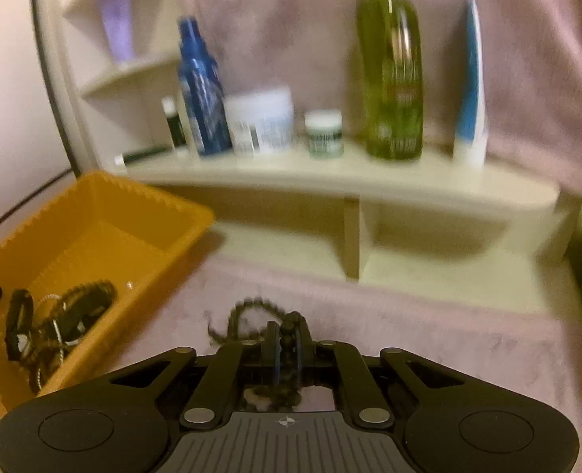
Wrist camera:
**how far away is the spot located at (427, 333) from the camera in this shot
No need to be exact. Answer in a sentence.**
It's 201mm away.

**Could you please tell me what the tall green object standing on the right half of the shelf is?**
A green bottle

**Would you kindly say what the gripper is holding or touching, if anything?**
Apparently a dark, beaded-looking strand

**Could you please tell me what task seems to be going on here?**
Sorting or tidying small items

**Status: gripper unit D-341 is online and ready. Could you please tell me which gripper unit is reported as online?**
The gripper unit reported as online is D-341.

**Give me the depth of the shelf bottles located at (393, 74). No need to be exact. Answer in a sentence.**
The camera is 182mm from the shelf bottles located at (393, 74).

